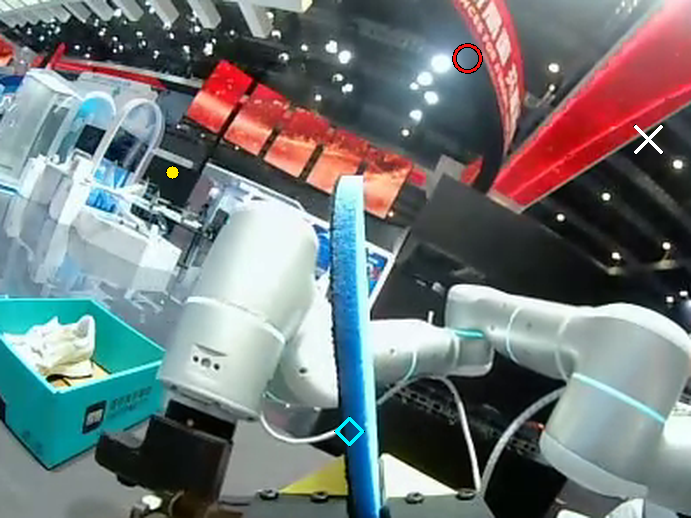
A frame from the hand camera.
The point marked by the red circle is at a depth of four hundred three centimetres.
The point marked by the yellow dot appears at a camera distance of five hundred sixty-four centimetres.
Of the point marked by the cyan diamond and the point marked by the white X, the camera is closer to the point marked by the cyan diamond.
